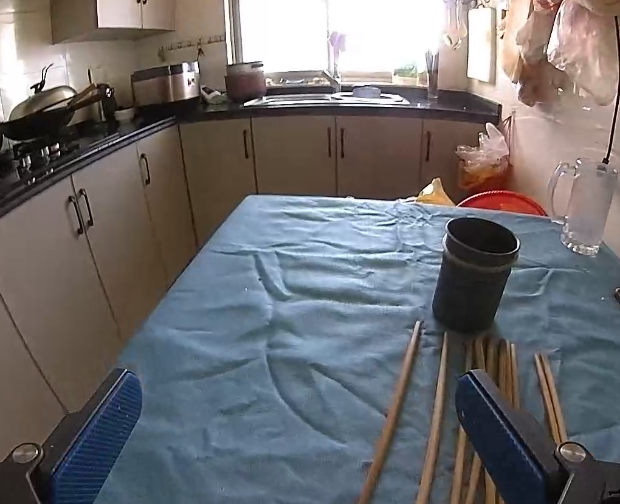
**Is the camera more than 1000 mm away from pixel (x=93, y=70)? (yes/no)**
yes

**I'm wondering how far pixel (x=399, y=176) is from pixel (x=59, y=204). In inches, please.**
around 52.0 in

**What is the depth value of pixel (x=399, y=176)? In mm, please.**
around 1584 mm

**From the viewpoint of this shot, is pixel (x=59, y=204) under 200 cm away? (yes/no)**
yes

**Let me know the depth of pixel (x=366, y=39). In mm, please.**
around 1871 mm

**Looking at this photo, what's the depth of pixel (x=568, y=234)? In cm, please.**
around 54.3 cm

